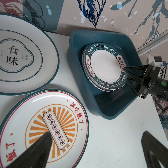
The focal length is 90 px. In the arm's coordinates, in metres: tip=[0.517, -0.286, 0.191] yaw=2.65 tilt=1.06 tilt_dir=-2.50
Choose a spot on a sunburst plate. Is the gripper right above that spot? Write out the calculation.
Sunburst plate: pixel (43, 127)
Going straight down, the gripper lands at: (50, 133)
Gap right in the image ≈ -0.017 m
Gap up in the image ≈ 0.010 m
Image right, in the arm's axes = (cos(yaw), sin(yaw)) = (cos(2.65), sin(2.65)) = (-0.882, 0.472)
Image up, in the arm's axes = (-sin(yaw), cos(yaw)) = (-0.472, -0.882)
Move = gap right * image right + gap up * image up = -0.017 * (-0.882, 0.472) + 0.010 * (-0.472, -0.882) = (0.010, -0.017) m
New position = tip + move = (0.517, -0.286) + (0.010, -0.017) = (0.527, -0.303) m
Distance to move = sqrt(0.010^2 + (-0.017)^2) = 0.01972 m
Lined up (within 0.02 m)? 0.01972 < 0.02, so yes
